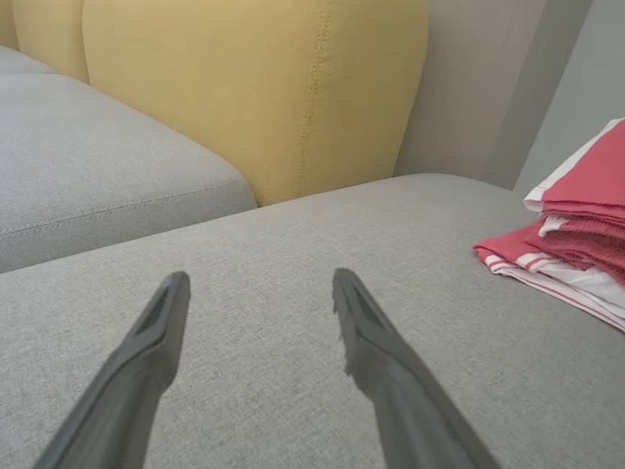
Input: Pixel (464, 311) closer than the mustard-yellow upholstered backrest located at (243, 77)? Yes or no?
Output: yes
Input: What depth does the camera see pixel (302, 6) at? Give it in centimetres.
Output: about 54.4 centimetres
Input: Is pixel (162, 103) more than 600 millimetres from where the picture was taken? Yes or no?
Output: yes
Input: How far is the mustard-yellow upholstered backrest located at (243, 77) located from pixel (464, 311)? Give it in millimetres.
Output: about 538 millimetres
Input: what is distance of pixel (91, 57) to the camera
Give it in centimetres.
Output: about 116.8 centimetres
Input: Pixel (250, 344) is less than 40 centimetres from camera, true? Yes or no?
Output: yes
